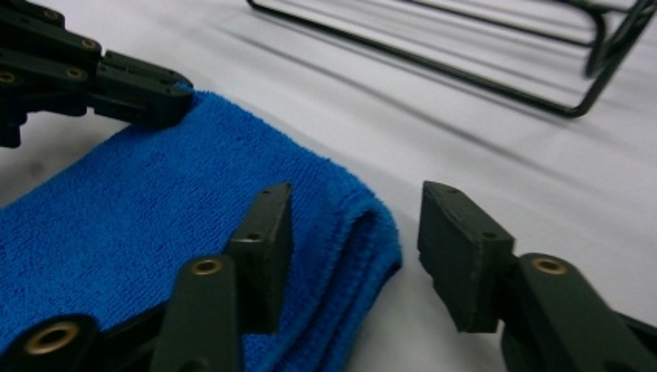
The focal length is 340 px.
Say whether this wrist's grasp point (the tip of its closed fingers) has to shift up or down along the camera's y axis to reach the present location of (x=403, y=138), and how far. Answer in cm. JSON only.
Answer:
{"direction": "up", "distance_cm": 2.6}

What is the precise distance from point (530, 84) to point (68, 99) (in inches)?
7.67

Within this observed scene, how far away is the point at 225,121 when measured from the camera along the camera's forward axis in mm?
158

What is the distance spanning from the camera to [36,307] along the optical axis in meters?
0.12

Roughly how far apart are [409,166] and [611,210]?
6.8 centimetres

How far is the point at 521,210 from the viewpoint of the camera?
0.12 meters

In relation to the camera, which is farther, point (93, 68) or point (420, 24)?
point (420, 24)

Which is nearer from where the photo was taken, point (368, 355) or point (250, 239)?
point (250, 239)

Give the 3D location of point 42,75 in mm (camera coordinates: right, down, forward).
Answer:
(-111, -43, 131)

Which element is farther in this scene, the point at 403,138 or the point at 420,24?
the point at 420,24

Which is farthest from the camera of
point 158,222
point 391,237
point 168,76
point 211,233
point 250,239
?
point 168,76

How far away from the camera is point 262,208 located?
8.2 centimetres

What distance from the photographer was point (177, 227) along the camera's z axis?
0.14 metres

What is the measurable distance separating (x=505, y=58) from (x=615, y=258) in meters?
0.09

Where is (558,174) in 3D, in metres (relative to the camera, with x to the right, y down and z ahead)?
(0.083, -0.004, 0.120)

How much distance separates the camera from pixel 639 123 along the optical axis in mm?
122

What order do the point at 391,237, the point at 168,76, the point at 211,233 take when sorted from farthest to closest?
the point at 168,76 → the point at 211,233 → the point at 391,237

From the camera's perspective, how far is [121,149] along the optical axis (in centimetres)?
16.6

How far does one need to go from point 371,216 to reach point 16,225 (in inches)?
6.34

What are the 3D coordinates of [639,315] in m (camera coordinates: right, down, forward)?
(0.088, 0.037, 0.095)

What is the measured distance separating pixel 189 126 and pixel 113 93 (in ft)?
0.11

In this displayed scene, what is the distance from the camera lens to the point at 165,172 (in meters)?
0.15

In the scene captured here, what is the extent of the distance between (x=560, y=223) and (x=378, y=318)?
68 millimetres

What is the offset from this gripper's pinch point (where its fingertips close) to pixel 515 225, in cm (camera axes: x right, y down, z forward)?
(5.5, 0.7, 0.3)

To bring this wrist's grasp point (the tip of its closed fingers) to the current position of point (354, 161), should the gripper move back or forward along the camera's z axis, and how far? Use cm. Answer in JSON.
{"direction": "forward", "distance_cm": 3.1}

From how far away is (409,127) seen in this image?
14.5cm

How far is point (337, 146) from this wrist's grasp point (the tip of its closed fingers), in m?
0.04
